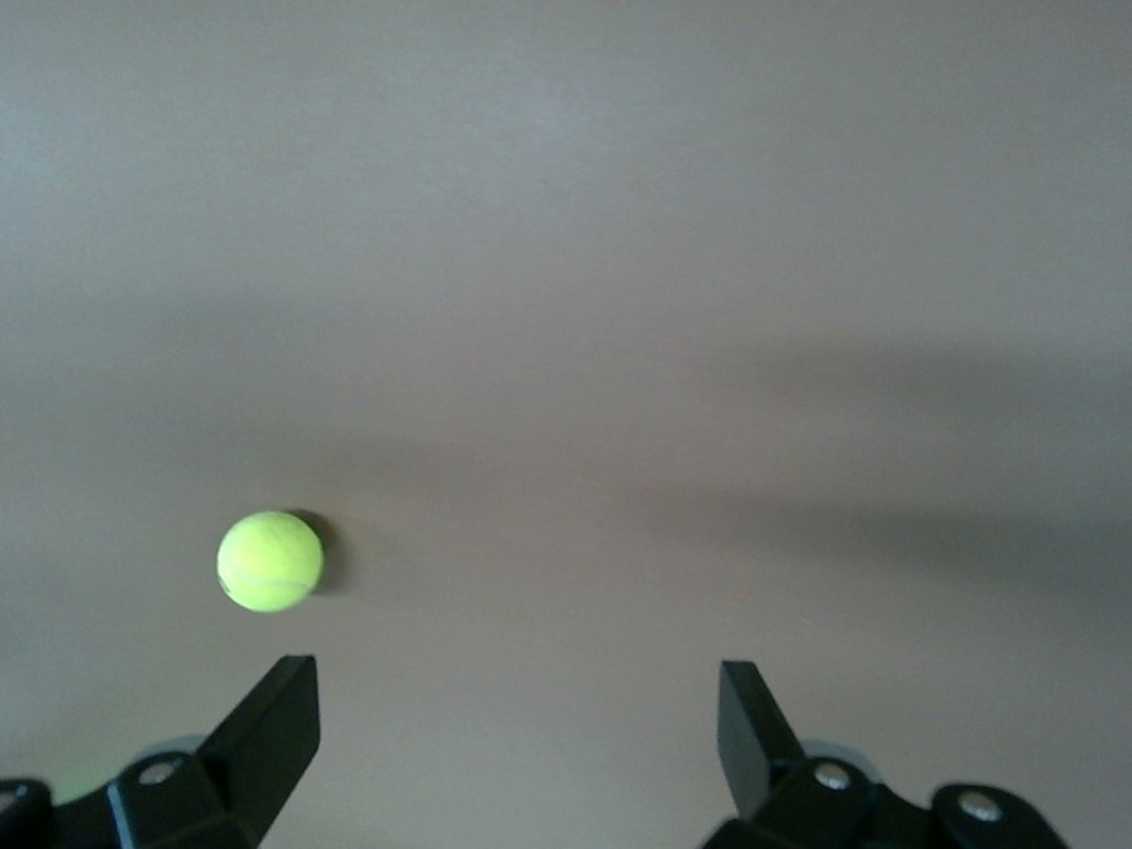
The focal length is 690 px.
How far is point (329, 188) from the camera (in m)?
0.42
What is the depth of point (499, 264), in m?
0.40
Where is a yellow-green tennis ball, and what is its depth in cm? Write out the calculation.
Location: (269, 558)
Edge pixels: (218, 561), (322, 561)
Span in the image = 322 - 218 = 104 px
Real span ≈ 6.7 cm
Distance from the camera = focal length × real span / span in the image = 690 × 6.7 / 104 = 44.5 cm
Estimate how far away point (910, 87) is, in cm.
33.2
